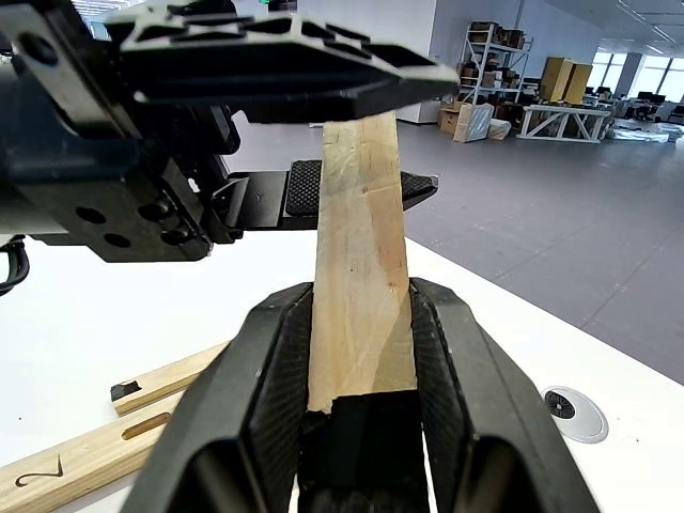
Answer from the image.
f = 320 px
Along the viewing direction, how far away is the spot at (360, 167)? 0.123m
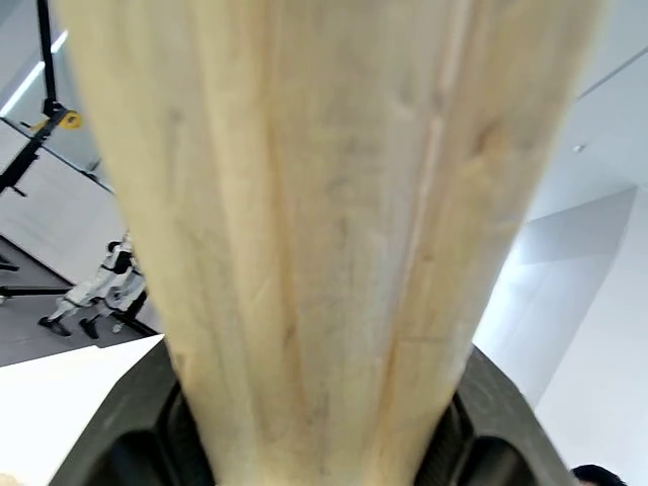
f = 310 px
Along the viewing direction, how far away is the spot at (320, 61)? 0.035m
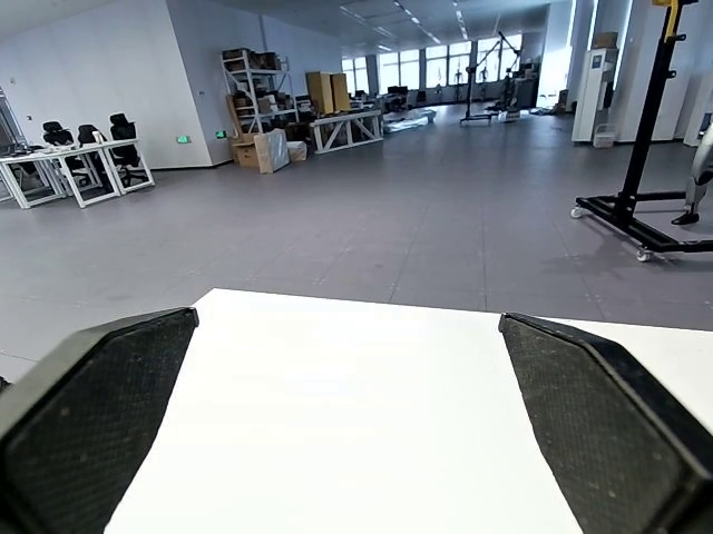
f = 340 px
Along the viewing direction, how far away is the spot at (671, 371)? 0.323m
